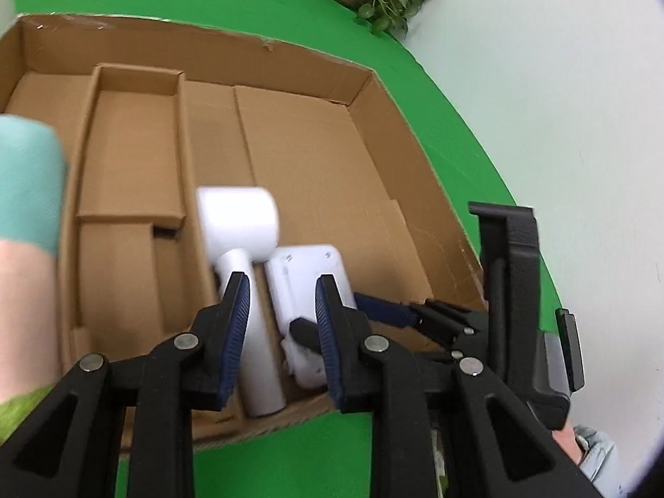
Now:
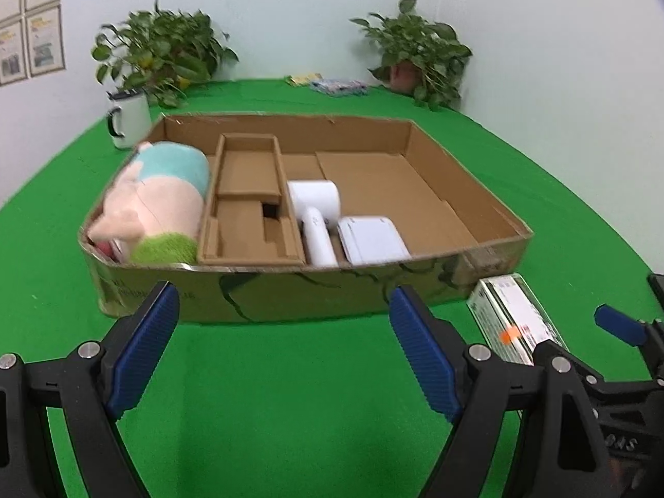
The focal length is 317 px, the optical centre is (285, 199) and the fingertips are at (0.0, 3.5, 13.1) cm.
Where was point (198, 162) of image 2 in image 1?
[41, 170]
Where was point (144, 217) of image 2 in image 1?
out of view
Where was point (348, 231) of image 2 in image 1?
[283, 279]
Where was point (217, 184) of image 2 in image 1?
[78, 188]
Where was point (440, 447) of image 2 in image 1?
out of view
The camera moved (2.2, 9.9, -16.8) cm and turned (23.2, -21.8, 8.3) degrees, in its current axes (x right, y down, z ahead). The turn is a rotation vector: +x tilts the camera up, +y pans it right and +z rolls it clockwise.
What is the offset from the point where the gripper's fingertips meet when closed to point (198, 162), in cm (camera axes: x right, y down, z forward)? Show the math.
In image 1: (41, 170)
Lens distortion: significant, but it mostly cancels in the depth
With the camera's turn undone = (41, 170) rotated by (-23.2, 21.8, -8.3) degrees = (195, 320)
Disparity in y = 320 - 162 = 158 px
Pixels from centre = 320 - 199 = 121 px
Depth = (focal length * move down - pixels from centre * move ahead) / disparity = (317 * 9.9 - 121 * (-16.8)) / 158 = (3138.3 - (-2032.8)) / 158 = 5171.1 / 158 = 32.7 cm
Right of the camera ~ -9.2 cm
Down from the camera ~ -4.0 cm
Offset = (right, down, depth) - fingertips = (-9.2, -4.0, 32.7) - (0.0, 3.5, 13.1) = (-9.2, -7.5, 19.6) cm
Between the fingers? no
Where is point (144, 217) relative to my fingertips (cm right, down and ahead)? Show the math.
In image 1: out of view, so can't triangulate
Depth ~ 23.7 cm
Right of the camera ~ -11.3 cm
Down from the camera ~ 1.4 cm
Offset = (right, down, depth) - fingertips = (-11.3, 1.4, 23.7) - (0.0, 3.5, 13.1) = (-11.3, -2.1, 10.6) cm
Between the fingers? no
